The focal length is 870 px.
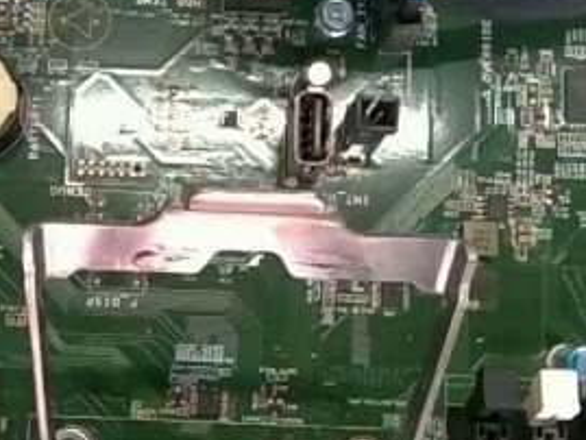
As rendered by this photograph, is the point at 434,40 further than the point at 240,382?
Yes

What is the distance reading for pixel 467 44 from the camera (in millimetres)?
184

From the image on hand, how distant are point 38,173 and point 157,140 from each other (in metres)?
0.02

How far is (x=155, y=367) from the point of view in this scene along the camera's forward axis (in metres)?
0.16

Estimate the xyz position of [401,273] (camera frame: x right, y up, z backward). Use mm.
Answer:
(15, -8, -124)

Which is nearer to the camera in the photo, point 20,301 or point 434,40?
point 20,301

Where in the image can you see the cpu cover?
(238, 249)

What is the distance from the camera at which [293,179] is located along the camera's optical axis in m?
0.17

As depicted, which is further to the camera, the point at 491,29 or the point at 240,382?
the point at 491,29

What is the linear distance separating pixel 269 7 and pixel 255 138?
2.6cm

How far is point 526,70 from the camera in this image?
0.18 metres

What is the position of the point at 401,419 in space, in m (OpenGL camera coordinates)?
(0.020, -0.038, -0.165)

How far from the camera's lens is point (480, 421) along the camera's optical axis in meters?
0.16

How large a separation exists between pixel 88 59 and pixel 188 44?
0.79 inches

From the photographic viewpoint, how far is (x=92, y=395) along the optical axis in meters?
0.16

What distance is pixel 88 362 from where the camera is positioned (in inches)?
6.24

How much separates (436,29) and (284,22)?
0.03 meters

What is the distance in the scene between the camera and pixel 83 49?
17.1cm
